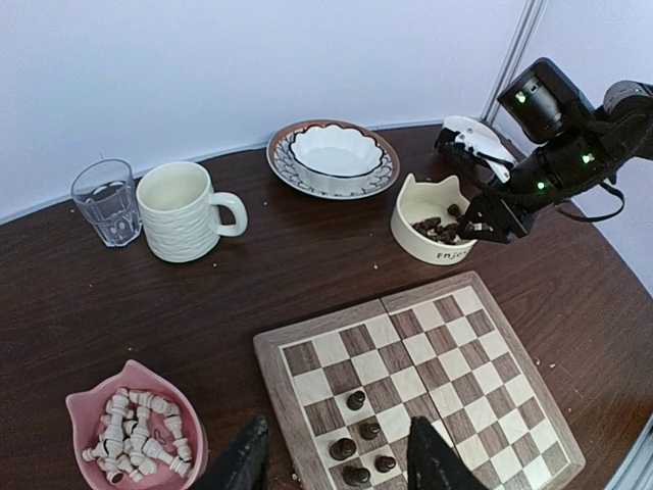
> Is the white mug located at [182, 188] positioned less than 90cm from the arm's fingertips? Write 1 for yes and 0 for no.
1
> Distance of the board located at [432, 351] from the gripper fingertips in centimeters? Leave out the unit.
27.3
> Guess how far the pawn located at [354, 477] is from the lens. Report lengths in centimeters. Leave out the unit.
25.0
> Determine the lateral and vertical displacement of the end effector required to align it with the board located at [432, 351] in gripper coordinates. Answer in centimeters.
right by 9.8, down by 14.7
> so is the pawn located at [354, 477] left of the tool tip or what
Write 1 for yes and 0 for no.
0
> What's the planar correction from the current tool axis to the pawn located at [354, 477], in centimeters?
right by 1.4, down by 18.8
